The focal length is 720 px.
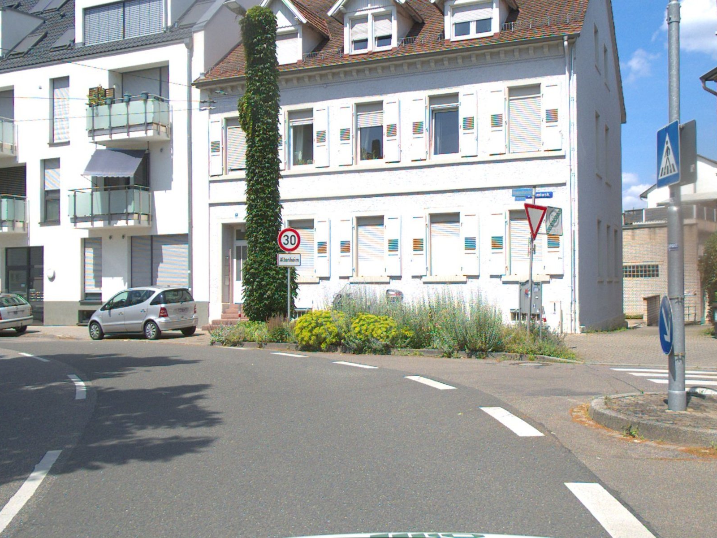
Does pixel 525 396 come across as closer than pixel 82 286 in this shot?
Yes

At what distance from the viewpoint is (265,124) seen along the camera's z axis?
19.6m

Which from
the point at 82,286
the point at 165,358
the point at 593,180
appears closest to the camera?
the point at 165,358

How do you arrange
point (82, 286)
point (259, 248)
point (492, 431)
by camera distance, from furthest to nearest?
point (82, 286)
point (259, 248)
point (492, 431)

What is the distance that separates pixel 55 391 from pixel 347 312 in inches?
284

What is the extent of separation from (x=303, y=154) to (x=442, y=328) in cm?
1207

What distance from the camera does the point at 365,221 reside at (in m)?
24.0

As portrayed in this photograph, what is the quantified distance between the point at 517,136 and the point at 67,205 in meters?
18.0

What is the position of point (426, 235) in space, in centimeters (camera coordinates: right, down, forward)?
(218, -102, 2292)

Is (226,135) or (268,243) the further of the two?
(226,135)

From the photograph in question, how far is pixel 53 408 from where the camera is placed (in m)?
8.81

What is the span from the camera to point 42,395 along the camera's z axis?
32.1 ft

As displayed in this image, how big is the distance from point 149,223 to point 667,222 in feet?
120

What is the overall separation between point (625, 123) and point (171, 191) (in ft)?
64.3

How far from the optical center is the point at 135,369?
12.9m

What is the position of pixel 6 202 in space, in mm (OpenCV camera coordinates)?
(-13999, -2520, 29388)

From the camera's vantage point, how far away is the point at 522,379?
10679 millimetres

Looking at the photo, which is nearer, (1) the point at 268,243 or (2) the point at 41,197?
(1) the point at 268,243

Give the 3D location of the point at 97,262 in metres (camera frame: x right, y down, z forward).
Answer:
(-10.22, -0.22, 28.77)

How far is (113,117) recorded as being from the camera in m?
26.9

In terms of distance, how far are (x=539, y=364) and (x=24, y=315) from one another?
67.1 feet

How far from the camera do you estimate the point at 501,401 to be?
28.4ft

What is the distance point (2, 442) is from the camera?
23.0ft
